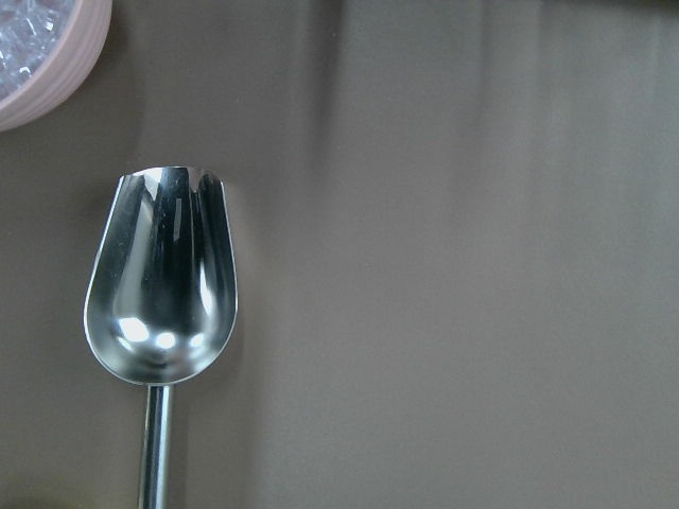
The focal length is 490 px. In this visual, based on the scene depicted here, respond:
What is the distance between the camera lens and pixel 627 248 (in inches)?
14.25

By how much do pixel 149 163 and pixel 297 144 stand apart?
10.7 cm

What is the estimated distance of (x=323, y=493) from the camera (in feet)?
1.193

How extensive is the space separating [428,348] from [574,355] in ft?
0.359

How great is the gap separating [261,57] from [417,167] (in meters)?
0.137

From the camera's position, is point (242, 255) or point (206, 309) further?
point (242, 255)

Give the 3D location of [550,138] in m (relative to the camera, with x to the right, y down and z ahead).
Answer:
(0.153, -0.084, 0.358)

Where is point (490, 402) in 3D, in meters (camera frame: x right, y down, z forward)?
(0.111, 0.111, 0.364)

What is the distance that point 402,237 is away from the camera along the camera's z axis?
358 mm

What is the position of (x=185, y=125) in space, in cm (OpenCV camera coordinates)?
(-11.2, -9.1, 35.2)

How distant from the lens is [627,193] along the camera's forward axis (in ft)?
1.182

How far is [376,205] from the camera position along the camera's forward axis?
0.357 m

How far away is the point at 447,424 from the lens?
1.193 ft

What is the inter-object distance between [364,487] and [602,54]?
1.190 feet

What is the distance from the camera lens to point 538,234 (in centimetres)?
36.0

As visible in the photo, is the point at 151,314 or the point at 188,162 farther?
the point at 188,162

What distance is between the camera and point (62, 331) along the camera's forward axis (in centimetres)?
35.5

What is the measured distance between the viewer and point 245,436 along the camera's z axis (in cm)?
36.1

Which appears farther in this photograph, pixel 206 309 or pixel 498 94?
pixel 498 94

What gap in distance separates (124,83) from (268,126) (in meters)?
0.107

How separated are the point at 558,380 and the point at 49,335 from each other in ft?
1.229
